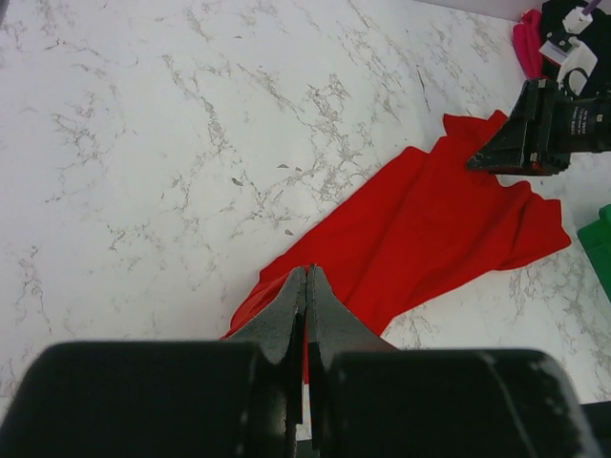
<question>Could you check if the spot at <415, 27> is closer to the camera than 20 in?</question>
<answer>no</answer>
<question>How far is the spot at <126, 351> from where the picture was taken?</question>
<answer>I'd say 3.4 cm.</answer>
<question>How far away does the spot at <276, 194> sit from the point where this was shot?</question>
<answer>It's 45.8 cm away.</answer>
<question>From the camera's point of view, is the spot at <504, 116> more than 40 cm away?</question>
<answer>yes</answer>
